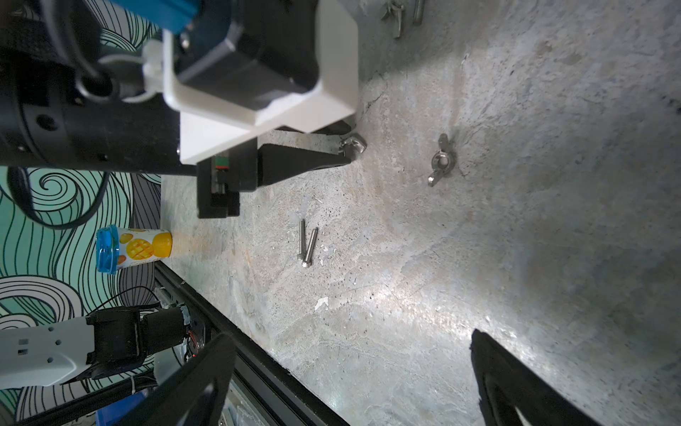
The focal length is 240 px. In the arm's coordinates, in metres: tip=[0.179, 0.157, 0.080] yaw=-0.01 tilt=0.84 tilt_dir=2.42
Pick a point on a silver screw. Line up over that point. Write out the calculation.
Silver screw: at (313, 238)
Spot straight below the gripper: (426, 299)
Offset right in the image ≈ -0.105 m
Offset up in the image ≈ 0.031 m
Image right, in the arm's axes = (cos(yaw), sin(yaw)) = (cos(-0.01), sin(-0.01)) = (1.000, -0.010)
Image up, in the arm's axes = (-sin(yaw), cos(yaw)) = (0.010, 1.000)
Move = offset right × image right + offset up × image up = -0.105 × (1.000, -0.010) + 0.031 × (0.010, 1.000) = (-0.105, 0.032) m
Goal = tip + move = (0.179, 0.157) + (-0.105, 0.032) = (0.074, 0.189) m
Length of the move = √((-0.105)² + 0.032²) = 0.110 m
Already lined up (within 0.02 m)? 0.110 ≥ 0.02, so no
